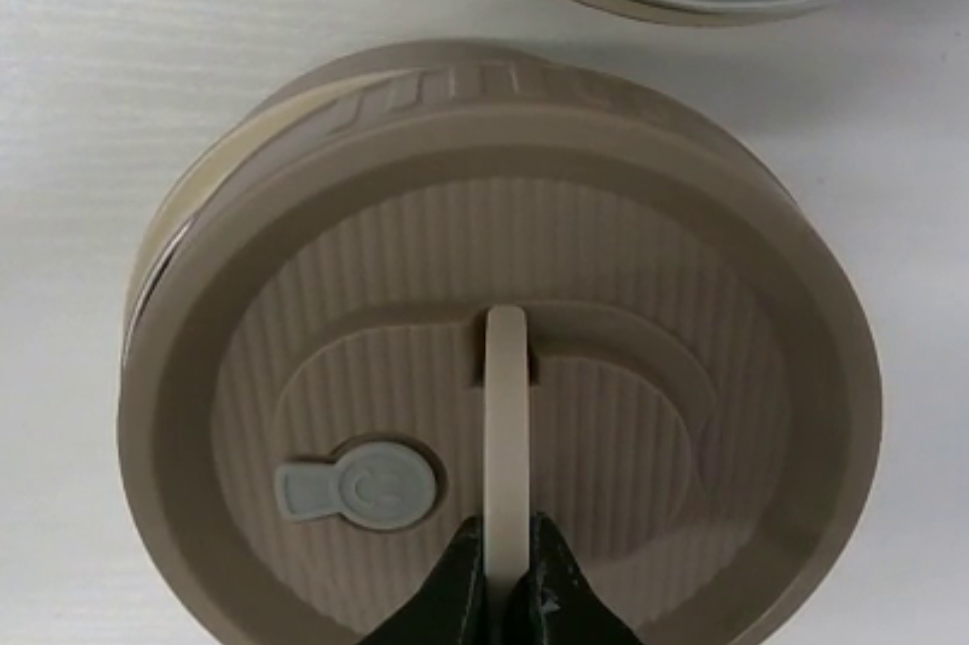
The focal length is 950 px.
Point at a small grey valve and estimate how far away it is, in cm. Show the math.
Pixel: (380, 486)
Opposite edges: (276, 485), (436, 485)
Size in pixels = 436 - 276 = 160 px
True size ≈ 2.5 cm
Depth = focal length · true size / size in pixels = 950 · 2.5 / 160 = 14.8 cm
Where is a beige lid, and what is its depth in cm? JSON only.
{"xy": [419, 187], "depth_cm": 12.0}
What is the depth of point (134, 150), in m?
0.19
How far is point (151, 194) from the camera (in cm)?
19.4
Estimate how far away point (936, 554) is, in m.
0.26
